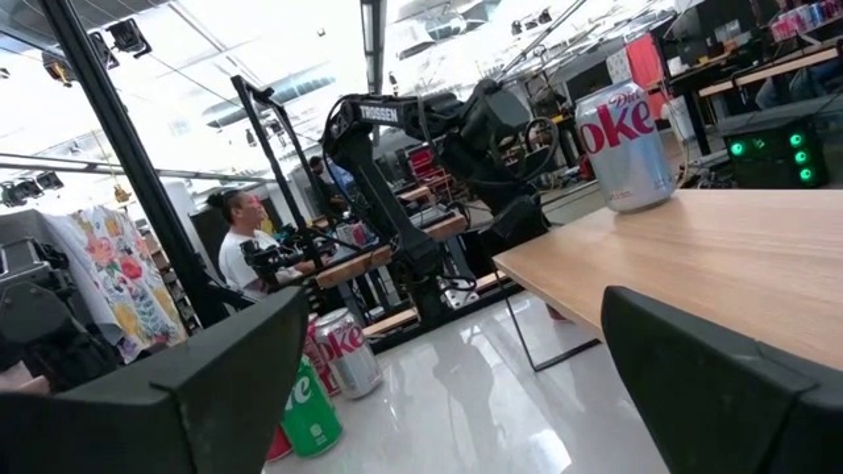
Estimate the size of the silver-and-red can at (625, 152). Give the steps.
Physical size ≈ 12.0 cm
Edges: (603, 88), (644, 206)
Apparent size = sqrt((644 - 603)^2 + (206 - 88)^2) = 125 px
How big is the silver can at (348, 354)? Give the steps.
Physical size ≈ 13.1 cm
Edges: (328, 314), (368, 392)
Apparent size = sqrt((368 - 328)^2 + (392 - 314)^2) = 88 px
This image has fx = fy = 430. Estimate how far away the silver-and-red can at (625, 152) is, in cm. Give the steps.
Distance = focal length * physical size / apparent size = 430 * 12.0 / 125 = 41.3 cm
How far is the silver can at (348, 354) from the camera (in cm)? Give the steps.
Distance = focal length * physical size / apparent size = 430 * 13.1 / 88 = 64.0 cm
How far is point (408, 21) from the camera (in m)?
4.98
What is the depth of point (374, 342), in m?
0.79
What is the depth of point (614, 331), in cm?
10.6
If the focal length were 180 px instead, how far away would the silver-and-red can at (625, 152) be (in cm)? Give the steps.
Distance = focal length * physical size / apparent size = 180 * 12.0 / 125 = 17.3 cm
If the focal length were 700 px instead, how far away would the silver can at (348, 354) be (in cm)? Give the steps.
Distance = focal length * physical size / apparent size = 700 * 13.1 / 88 = 104.2 cm
